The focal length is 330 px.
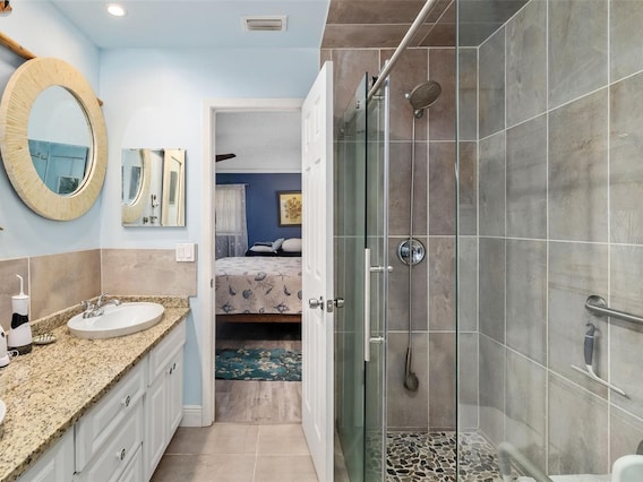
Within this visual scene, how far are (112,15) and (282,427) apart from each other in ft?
9.16

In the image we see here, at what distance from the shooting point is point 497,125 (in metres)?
1.25

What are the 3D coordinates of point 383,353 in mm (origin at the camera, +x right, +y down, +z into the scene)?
(245, 453, 1332)

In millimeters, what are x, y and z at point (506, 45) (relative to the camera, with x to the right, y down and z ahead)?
(629, -667, 1150)

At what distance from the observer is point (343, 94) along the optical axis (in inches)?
79.7

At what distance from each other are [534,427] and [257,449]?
5.02 ft

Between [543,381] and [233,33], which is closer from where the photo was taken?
[543,381]

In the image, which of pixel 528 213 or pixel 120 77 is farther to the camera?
pixel 120 77

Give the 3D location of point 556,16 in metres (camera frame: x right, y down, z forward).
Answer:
(0.86, -0.82, 1.24)

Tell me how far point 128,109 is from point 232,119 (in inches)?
92.1

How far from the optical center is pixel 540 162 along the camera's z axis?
4.40ft

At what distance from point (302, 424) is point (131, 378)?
127 cm

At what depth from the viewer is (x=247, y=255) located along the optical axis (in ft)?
21.7

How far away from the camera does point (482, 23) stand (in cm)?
103

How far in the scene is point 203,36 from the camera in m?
2.09

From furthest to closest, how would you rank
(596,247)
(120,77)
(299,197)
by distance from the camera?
1. (299,197)
2. (120,77)
3. (596,247)

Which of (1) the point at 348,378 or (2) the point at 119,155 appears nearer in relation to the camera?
(1) the point at 348,378

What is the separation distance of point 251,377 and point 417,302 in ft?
5.54

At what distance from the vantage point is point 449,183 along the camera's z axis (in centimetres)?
204

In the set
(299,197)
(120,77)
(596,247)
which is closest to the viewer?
(596,247)

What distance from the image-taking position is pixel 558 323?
1.32 m

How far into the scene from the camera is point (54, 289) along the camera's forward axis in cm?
176

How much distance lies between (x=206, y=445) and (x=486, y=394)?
1738mm
